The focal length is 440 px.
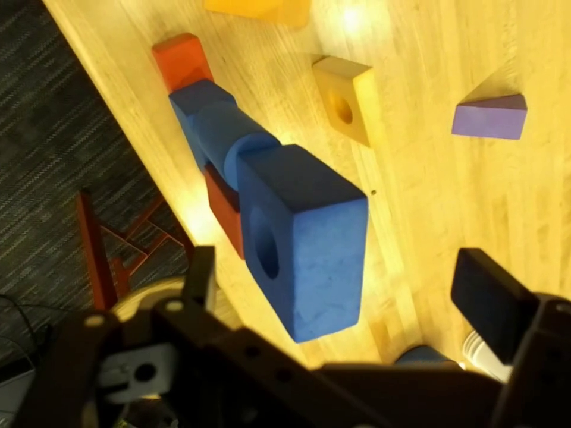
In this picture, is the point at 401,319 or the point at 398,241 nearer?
the point at 398,241

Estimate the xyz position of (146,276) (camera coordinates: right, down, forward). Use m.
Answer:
(-0.509, 0.228, 1.568)

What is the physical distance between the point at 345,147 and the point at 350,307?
315 millimetres

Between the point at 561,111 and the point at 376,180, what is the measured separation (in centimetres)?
29.5

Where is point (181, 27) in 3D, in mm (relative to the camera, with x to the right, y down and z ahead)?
(-90, -163, 375)

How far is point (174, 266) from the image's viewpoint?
1606 millimetres

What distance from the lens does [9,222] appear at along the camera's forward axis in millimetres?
1296

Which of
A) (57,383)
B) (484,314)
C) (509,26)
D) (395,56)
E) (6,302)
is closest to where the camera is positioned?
(57,383)

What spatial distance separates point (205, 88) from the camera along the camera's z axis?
1.110ft

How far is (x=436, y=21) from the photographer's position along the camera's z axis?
0.48m

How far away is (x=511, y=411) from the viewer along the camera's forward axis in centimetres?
7.5

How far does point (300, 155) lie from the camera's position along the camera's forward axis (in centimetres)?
22.8

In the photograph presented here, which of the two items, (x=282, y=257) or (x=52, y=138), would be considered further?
(x=52, y=138)

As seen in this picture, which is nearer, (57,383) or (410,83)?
(57,383)

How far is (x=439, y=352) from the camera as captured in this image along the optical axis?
2.470 feet

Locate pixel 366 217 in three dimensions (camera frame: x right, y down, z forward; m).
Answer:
(0.035, 0.001, 0.194)

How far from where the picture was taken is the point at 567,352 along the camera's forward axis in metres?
0.10

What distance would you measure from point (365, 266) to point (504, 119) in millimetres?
249

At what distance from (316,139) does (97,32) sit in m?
0.24

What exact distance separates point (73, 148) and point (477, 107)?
1.16 metres

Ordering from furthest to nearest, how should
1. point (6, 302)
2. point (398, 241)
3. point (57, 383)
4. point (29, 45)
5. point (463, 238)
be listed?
point (6, 302) → point (29, 45) → point (463, 238) → point (398, 241) → point (57, 383)

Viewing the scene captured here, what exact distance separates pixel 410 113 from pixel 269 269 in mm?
363

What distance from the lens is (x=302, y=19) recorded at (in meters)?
0.41
